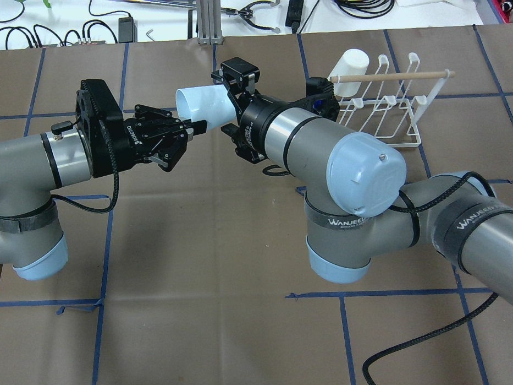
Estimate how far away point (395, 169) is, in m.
0.369
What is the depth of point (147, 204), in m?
0.879
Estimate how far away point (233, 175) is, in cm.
90.0
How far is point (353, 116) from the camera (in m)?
0.942
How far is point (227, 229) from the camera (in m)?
0.846
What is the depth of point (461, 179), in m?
0.458
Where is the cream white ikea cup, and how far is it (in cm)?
(353, 61), 81.7 cm
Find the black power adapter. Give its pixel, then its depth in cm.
(294, 11), 119.1 cm
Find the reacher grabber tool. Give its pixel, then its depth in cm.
(245, 11), 121.0 cm
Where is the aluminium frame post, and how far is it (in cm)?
(210, 33), 103.6 cm
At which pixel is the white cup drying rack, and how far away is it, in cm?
(410, 117), 92.3 cm
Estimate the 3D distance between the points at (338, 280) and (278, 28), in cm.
94.2
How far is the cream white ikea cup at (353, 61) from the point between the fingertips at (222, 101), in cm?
37.2
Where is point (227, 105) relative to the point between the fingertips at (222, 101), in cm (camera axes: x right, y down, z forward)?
0.7, 1.0, -1.7
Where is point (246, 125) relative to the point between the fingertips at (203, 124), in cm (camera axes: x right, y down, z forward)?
5.7, 1.9, -9.4
